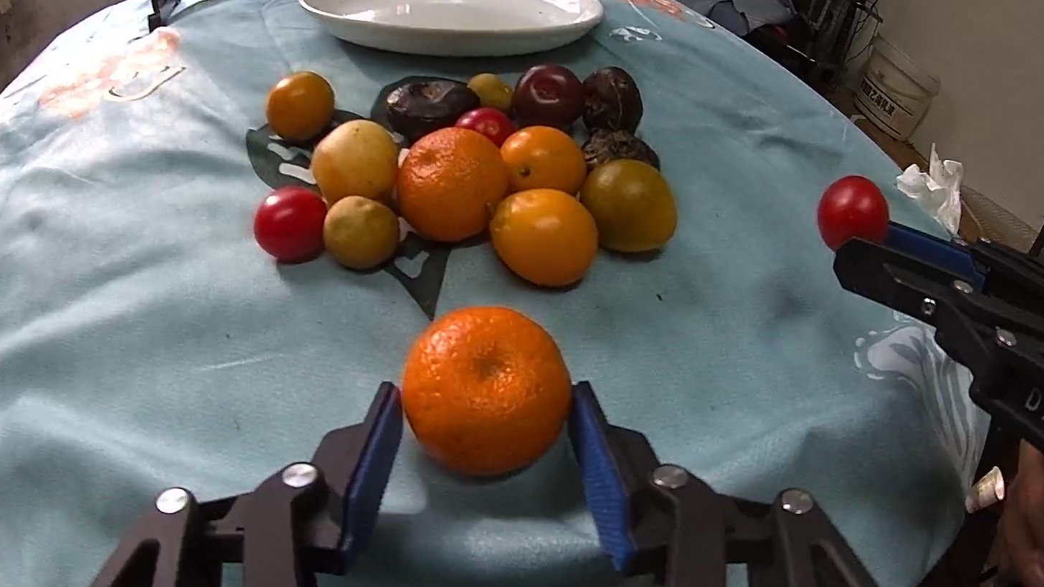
Pick the farther one: the large orange near <484, 376> or the light blue cloth near <108, 340>.
A) the light blue cloth
B) the large orange

A

0.03 meters of clearance, enough for the large orange near <484, 376>?
A) Yes
B) No

B

What's the camera's distance to the white plate?
A) 0.192 meters
B) 1.181 meters
C) 0.351 meters
D) 0.644 meters

C

